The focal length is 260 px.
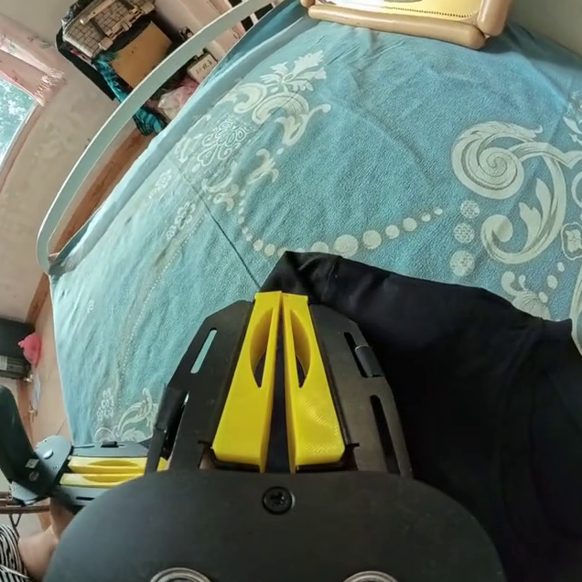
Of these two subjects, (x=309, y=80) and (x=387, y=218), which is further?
(x=309, y=80)

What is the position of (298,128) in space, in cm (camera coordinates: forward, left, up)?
(30.2, -1.2, 21.5)

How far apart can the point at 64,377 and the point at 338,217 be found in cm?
62.6

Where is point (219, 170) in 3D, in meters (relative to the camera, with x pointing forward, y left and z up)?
(0.347, 0.104, 0.178)

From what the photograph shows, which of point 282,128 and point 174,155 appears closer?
point 282,128

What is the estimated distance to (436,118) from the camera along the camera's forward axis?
0.721 feet

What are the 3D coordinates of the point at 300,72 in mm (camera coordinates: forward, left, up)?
(339, -20, 364)

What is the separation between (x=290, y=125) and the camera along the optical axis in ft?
1.017

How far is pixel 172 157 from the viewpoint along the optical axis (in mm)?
428

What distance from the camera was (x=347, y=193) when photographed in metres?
0.245

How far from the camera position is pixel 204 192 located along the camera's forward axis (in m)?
0.347

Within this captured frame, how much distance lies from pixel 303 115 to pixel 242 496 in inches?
15.23

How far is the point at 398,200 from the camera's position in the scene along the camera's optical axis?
0.719 ft

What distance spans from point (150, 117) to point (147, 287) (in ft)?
6.829

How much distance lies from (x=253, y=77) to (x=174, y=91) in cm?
165.5

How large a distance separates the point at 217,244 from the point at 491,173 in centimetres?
30.8

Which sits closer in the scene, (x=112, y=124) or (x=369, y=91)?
(x=369, y=91)

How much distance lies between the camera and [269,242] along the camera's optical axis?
10.59 inches

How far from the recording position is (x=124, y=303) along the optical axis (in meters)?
0.363

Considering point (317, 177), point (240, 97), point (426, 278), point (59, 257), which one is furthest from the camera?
point (59, 257)

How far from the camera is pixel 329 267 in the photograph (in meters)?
0.221

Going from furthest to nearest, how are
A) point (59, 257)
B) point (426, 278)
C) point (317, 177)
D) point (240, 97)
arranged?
point (59, 257) → point (240, 97) → point (317, 177) → point (426, 278)

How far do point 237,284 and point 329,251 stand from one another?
0.343 feet
